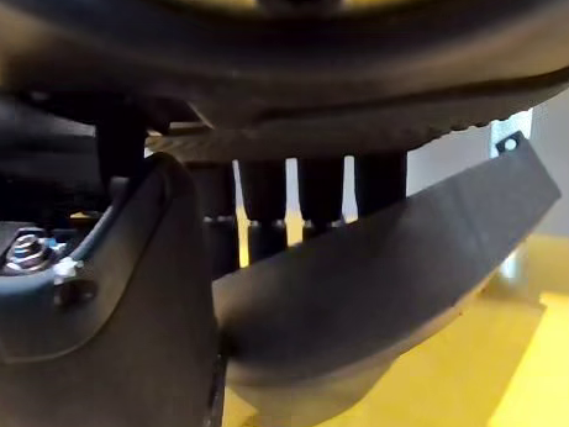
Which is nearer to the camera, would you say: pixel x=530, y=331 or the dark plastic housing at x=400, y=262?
Of pixel x=530, y=331 and the dark plastic housing at x=400, y=262, the lower depth value goes to the dark plastic housing at x=400, y=262.
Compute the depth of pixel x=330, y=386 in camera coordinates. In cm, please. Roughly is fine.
Pixel x=330, y=386 has a depth from the camera of 12 cm.
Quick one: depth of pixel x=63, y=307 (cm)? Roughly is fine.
From the viewpoint of this photo, pixel x=63, y=307 is 5 cm away.
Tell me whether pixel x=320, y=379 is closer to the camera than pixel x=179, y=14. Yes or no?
No.
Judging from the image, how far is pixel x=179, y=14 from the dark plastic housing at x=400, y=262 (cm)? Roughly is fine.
The straight-line distance between pixel x=179, y=14 and the dark plastic housing at x=400, y=262 is 8 cm.
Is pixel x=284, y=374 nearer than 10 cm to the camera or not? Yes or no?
Yes.
